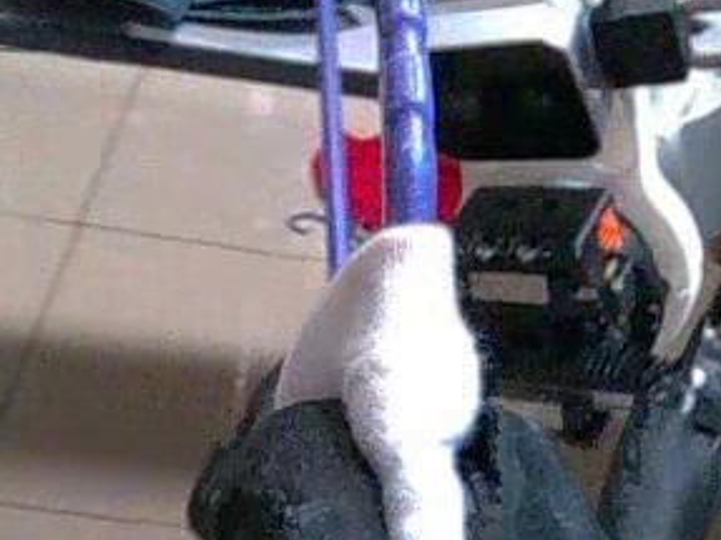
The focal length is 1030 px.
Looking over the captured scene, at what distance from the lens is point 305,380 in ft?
0.28

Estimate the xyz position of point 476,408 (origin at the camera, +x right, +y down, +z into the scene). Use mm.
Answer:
(9, 11, 79)

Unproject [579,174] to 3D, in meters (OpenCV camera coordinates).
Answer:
(0.050, -0.021, 0.242)

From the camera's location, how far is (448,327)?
0.08 metres

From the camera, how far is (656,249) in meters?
0.25

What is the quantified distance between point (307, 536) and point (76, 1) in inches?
20.15

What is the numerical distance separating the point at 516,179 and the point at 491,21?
0.04 metres

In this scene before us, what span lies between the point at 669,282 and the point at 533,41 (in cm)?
7.9

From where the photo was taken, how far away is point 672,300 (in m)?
0.26

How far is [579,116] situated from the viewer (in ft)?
0.74

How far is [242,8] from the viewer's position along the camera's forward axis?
539 millimetres

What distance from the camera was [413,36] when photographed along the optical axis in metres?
0.09

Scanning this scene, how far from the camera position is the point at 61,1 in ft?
1.74

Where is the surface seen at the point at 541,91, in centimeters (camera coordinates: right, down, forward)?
(3.8, -3.7, 22.1)

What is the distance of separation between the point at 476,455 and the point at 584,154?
16.7cm

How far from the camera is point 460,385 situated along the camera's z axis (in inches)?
3.09
